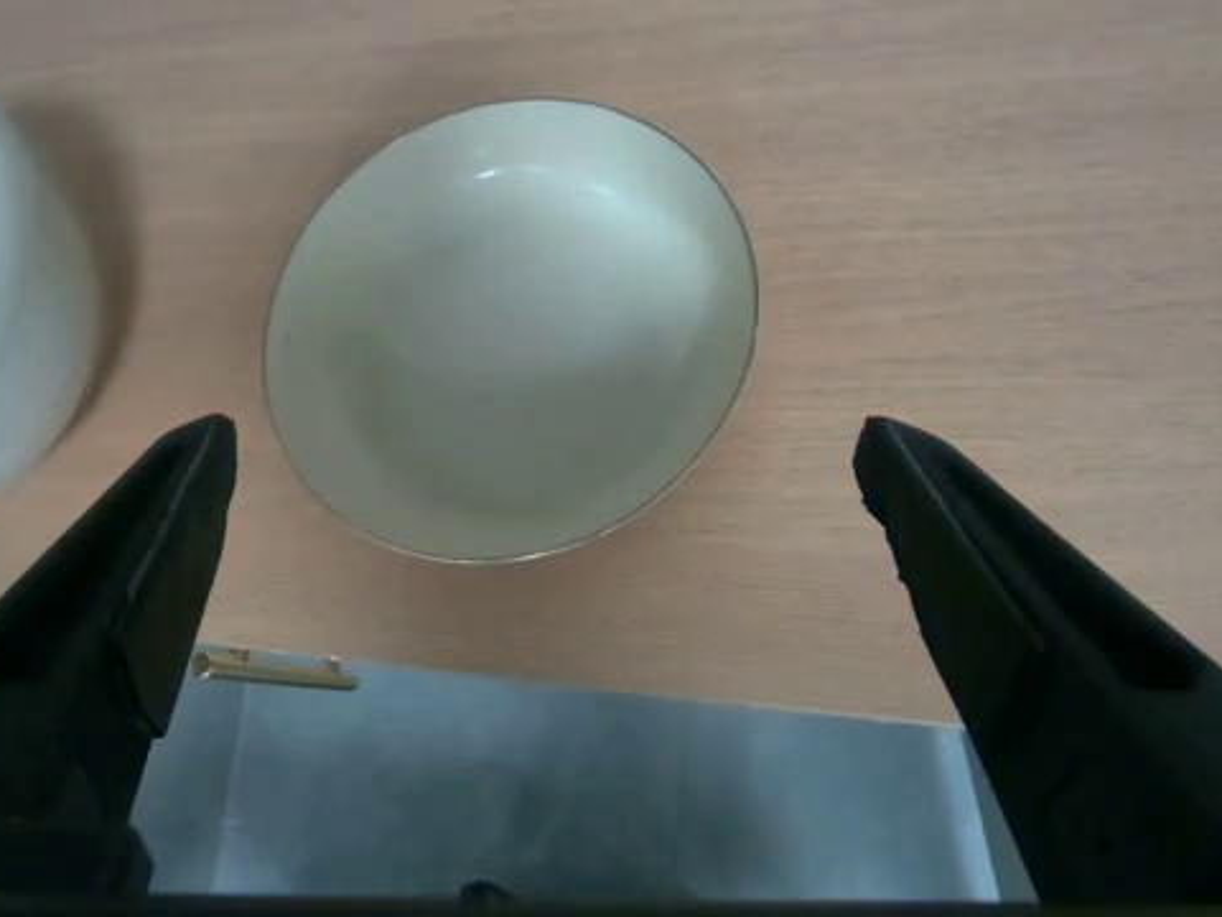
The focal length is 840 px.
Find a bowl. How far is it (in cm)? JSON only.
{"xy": [512, 319], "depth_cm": 28.9}
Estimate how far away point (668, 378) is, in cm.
26.2
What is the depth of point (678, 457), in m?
0.241
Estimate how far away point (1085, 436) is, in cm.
23.6
